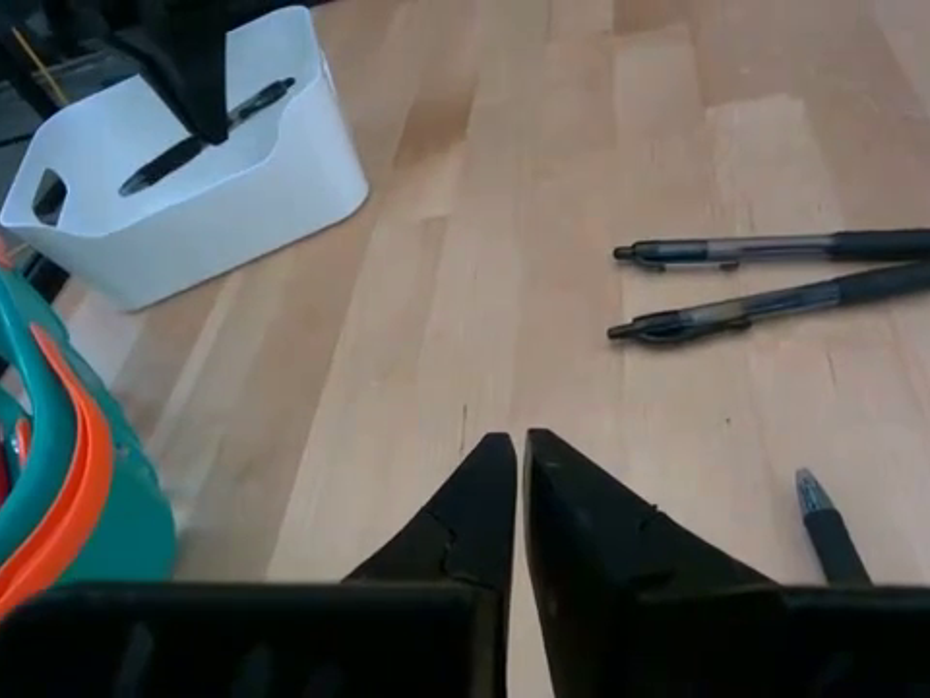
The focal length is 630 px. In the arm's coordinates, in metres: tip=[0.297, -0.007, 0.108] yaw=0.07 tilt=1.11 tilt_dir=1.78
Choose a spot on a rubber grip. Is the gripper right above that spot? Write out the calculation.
Rubber grip: at (890, 282)
Spot straight below the gripper: (593, 664)
Offset right in the image ≈ 0.132 m
Offset up in the image ≈ 0.120 m
Image right, in the arm's axes = (cos(yaw), sin(yaw)) = (cos(0.07), sin(0.07)) = (0.998, 0.070)
Image up, in the arm's axes = (-sin(yaw), cos(yaw)) = (-0.070, 0.998)
Move = offset right · image right + offset up · image up = 0.132 · (0.998, 0.070) + 0.120 · (-0.070, 0.998) = (0.123, 0.129) m
Target = tip + move = (0.297, -0.007) + (0.123, 0.129) = (0.420, 0.122) m
Length of the move = √(0.123² + 0.129²) = 0.178 m
Lined up (within 0.02 m)? 0.178 ≥ 0.02, so no
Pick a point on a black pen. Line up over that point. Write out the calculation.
Black pen: at (671, 326)
Spot straight below the gripper: (593, 664)
Offset right in the image ≈ 0.051 m
Offset up in the image ≈ 0.121 m
Image right, in the arm's axes = (cos(yaw), sin(yaw)) = (cos(0.07), sin(0.07)) = (0.998, 0.070)
Image up, in the arm's axes = (-sin(yaw), cos(yaw)) = (-0.070, 0.998)
Move = offset right · image right + offset up · image up = 0.051 · (0.998, 0.070) + 0.121 · (-0.070, 0.998) = (0.042, 0.124) m
Target = tip + move = (0.297, -0.007) + (0.042, 0.124) = (0.339, 0.117) m
Length of the move = √(0.042² + 0.124²) = 0.131 m
Lined up before moving (within 0.02 m)? 0.131 ≥ 0.02, so no
